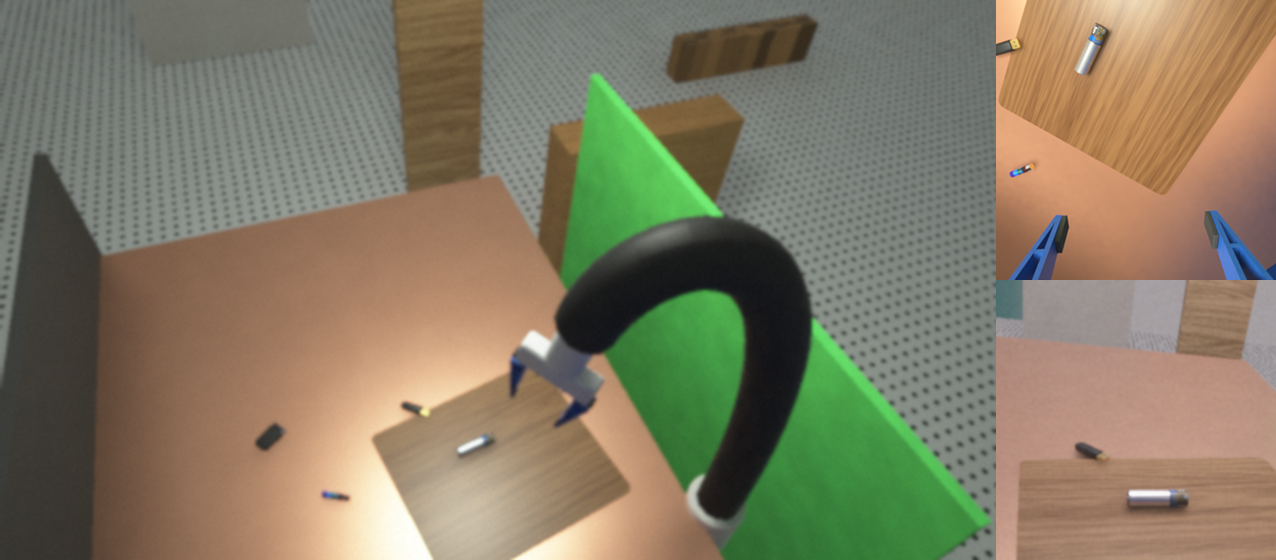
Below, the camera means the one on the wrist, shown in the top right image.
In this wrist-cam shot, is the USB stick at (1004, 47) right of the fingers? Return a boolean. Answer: false
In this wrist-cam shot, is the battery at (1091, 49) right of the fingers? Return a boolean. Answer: false
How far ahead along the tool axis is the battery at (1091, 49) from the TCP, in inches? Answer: 11.1
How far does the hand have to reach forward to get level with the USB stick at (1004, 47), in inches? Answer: 12.5
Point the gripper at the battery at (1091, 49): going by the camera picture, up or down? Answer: up
